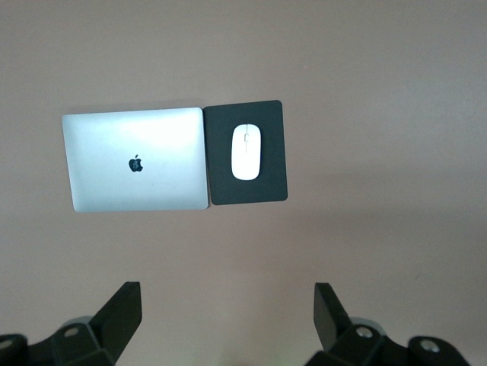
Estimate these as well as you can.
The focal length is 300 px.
the mouse at <246, 152> z-depth (millimeters): 598
the mouse at <246, 152> span across (millimeters): 59
lens-to-laptop at <136, 158> distance (millimeters): 623
the mouse at <246, 152> actual length (millimeters): 113
